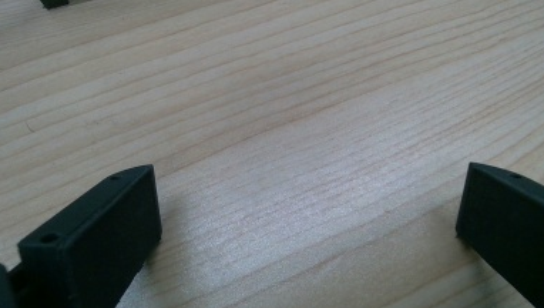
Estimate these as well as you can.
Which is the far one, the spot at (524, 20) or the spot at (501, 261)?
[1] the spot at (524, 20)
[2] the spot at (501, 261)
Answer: 1
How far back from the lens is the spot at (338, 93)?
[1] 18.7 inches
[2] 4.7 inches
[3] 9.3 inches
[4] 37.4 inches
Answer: 2
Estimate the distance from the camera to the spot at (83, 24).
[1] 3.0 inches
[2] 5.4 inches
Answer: 2
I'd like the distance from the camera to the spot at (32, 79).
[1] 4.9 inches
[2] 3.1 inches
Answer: 1
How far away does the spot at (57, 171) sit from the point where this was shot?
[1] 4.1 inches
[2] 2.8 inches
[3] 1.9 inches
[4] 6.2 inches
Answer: 1
